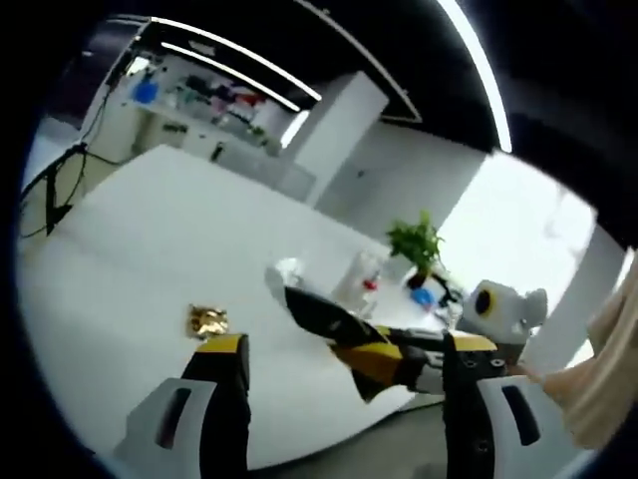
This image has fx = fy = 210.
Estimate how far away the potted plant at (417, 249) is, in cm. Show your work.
Real size ≈ 33.4 cm
Opposite edges: (401, 220), (430, 272)
Size in the image = √((430 - 401)² + (272 - 220)²) = 60 px
Distance = focal length · real size / size in the image = 210 · 33.4 / 60 = 116.9 cm
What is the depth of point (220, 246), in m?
0.43
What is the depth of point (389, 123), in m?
3.25
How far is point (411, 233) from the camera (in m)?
1.12
